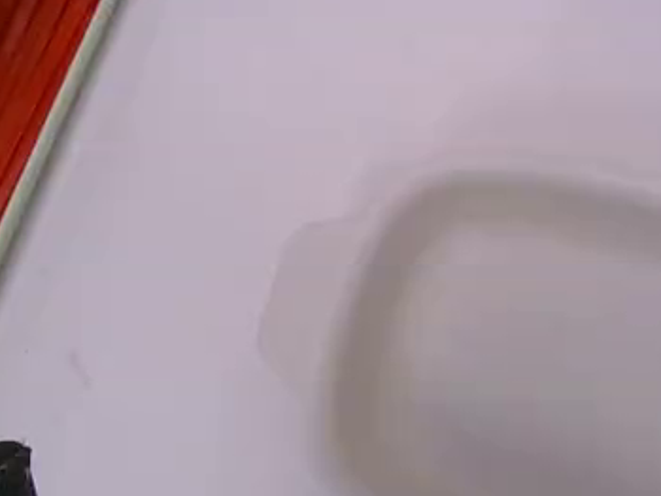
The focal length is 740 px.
Operator: Which one's further back, the point at (x=57, y=300) or the white dish at (x=612, y=353)?
Robot: The point at (x=57, y=300).
Operator: Which is further off, the point at (x=70, y=17) or the point at (x=391, y=225)?
Robot: The point at (x=70, y=17).
Operator: Guess how far the point at (x=573, y=449) is from the lens.
Robot: ~27.5 centimeters.
Operator: Compute the norm of the vector from the point at (x=355, y=459) to the white dish at (x=612, y=353).
Robot: ~10.6 centimeters.
Operator: How far apart are the point at (x=431, y=474) and the point at (x=57, y=300) in real space, point to point?
Robot: ~17.2 centimeters.
Operator: Range to the point at (x=431, y=474)?
Robot: ~28.1 centimeters.
